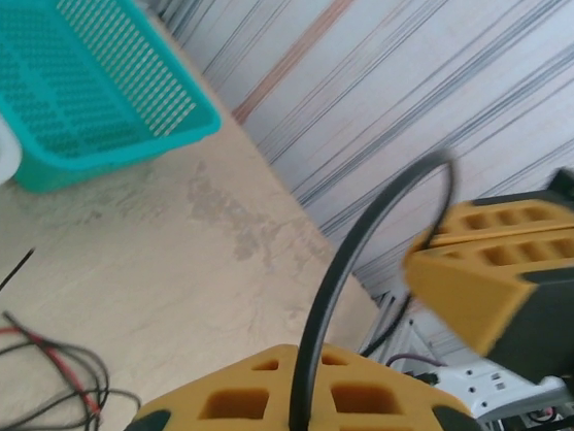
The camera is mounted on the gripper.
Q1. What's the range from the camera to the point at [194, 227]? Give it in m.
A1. It's 0.556 meters away.

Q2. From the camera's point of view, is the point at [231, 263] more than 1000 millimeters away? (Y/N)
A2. N

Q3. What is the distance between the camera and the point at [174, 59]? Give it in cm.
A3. Roughly 54.5 centimeters from the viewpoint.

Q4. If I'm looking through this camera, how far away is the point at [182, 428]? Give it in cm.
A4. The point at [182, 428] sits about 5.9 centimeters away.

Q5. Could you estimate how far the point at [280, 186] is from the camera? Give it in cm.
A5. The depth is 75.4 centimeters.

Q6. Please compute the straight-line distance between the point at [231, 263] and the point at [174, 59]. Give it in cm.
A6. Straight line: 29.0 centimeters.

